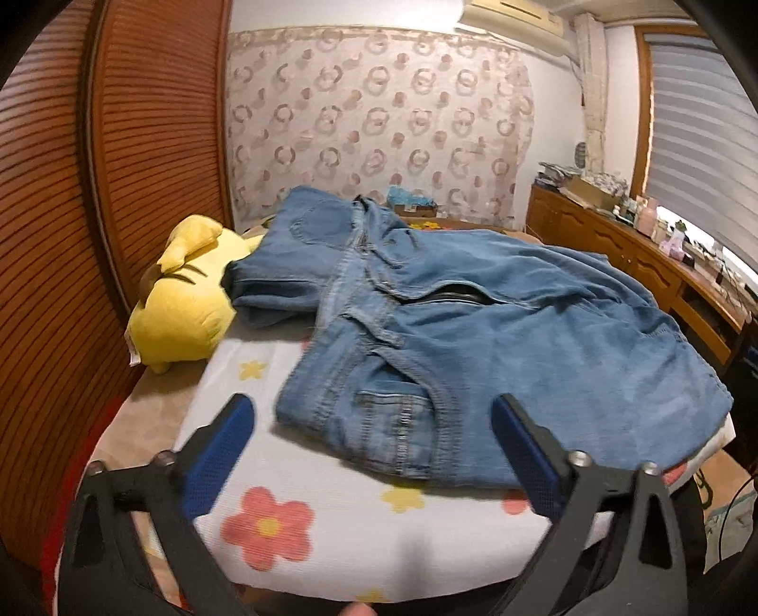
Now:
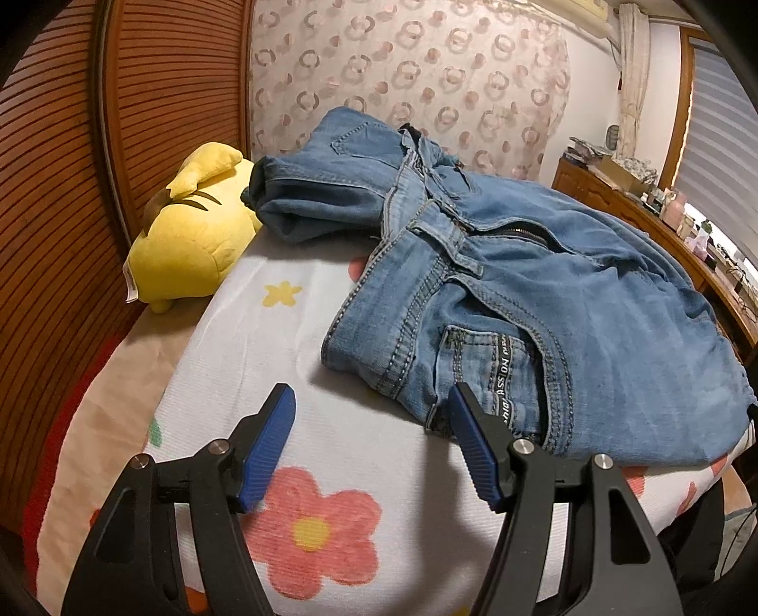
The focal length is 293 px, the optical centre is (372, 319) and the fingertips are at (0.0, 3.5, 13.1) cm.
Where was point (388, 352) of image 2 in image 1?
[313, 411]
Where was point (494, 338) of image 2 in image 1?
[398, 398]
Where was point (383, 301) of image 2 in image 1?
[312, 377]
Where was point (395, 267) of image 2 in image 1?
[325, 349]
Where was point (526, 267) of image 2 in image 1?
[447, 328]
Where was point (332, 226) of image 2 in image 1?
[287, 313]
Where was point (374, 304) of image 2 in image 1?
[305, 380]
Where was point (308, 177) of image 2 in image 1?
[263, 277]
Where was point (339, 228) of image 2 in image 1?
[292, 314]
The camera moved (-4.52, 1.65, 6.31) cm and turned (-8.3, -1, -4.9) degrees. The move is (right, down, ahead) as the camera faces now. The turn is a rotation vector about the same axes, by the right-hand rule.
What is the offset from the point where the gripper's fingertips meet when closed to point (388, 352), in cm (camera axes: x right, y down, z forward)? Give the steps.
Match in image 1: (313, 411)
Lens distortion: small
With the camera's turn undone = (313, 411) rotated by (8.3, 1, 4.9) degrees = (315, 361)
Parallax in x = 315 - 388 = -73 px
Pixels from centre = 315 - 372 = -57 px
Depth = (focal length · move right - pixels from centre · move ahead) / parallax = (293 · (-4.52) - (-57) · 6.31) / (-73) = (-1324.36 - (-359.67)) / (-73) = -964.69 / (-73) = 13.2 cm
Right of the camera = (x - centre x) · depth / focal length = (388 - 372) · 13.2 / 293 = 0.7 cm
Down from the camera = (y - centre y) · depth / focal length = (352 - 319) · 13.2 / 293 = 1.5 cm
Offset = (right, down, depth) - fingertips = (0.7, 1.5, 13.2) - (0.0, 3.5, 13.1) = (0.7, -2.0, 0.1) cm
If I closed now, would that point be between the fingertips? no
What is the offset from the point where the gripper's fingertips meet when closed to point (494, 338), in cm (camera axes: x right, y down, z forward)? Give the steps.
Match in image 1: (398, 398)
Lens distortion: too large to triangulate
Depth by eye ≈ 14.5 cm
Right of the camera ≈ 6.4 cm
Down from the camera ≈ 1.0 cm
Offset = (right, down, depth) - fingertips = (6.4, 1.0, 14.5) - (0.0, 3.5, 13.1) = (6.4, -2.5, 1.4) cm
If I closed now, would that point be between the fingertips? no
